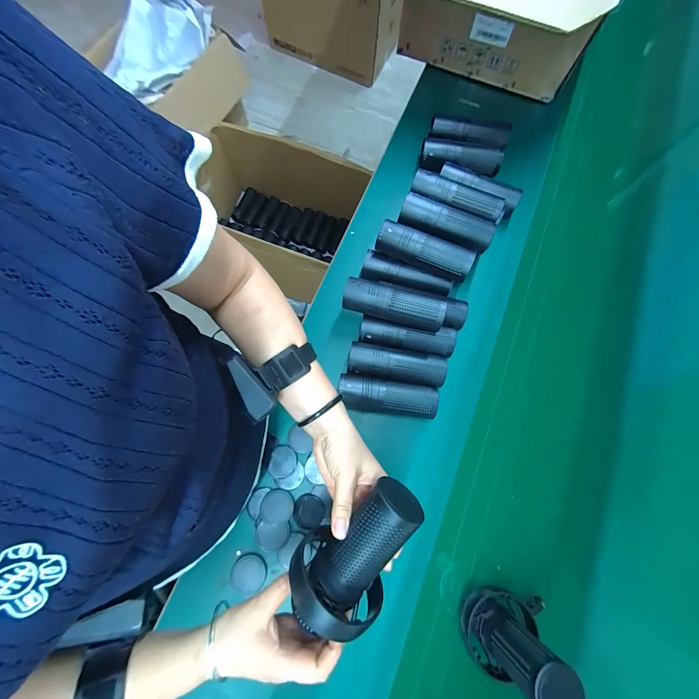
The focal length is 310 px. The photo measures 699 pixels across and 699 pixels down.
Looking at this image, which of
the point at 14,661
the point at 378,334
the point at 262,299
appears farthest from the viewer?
the point at 378,334

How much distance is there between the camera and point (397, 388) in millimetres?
504

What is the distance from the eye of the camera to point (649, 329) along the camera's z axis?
140.6 cm

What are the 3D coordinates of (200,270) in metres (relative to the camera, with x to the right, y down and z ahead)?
(-0.133, -0.070, 0.274)

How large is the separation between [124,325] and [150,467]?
0.272ft

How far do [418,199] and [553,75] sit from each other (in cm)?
53.1

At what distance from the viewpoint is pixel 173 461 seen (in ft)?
0.626

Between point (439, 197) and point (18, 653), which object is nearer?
point (18, 653)

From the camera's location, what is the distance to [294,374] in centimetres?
33.1

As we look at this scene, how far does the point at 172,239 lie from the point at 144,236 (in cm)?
2.2

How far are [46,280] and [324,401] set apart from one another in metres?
0.251

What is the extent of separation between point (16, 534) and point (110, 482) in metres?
0.040

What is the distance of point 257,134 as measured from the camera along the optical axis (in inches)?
43.59

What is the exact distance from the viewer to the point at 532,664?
13.26 inches

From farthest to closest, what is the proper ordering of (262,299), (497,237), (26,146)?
(497,237)
(262,299)
(26,146)

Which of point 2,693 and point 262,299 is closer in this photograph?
point 2,693

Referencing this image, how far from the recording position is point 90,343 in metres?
0.144

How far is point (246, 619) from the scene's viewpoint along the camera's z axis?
29.8 centimetres

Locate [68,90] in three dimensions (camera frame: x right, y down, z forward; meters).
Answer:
(-0.125, -0.115, 0.137)

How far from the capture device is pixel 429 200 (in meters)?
0.537

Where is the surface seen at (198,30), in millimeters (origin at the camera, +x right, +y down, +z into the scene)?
(-591, -1248, 1207)

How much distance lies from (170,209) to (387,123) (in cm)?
184.5
